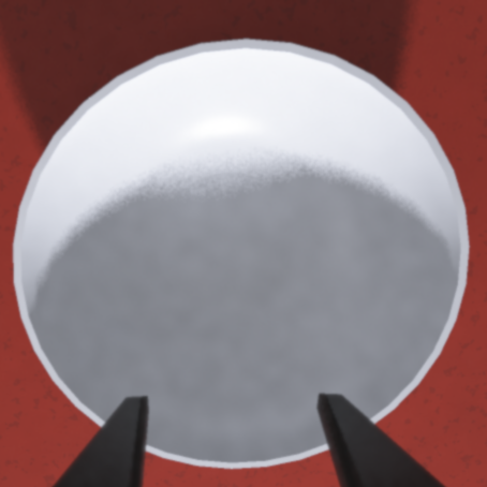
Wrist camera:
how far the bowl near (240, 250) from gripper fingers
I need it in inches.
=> The bowl near (240, 250) is 4.9in away.
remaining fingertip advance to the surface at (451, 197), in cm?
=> 7.8cm ahead.
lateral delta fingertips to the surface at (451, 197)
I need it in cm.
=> Maybe 8.6cm to the right.
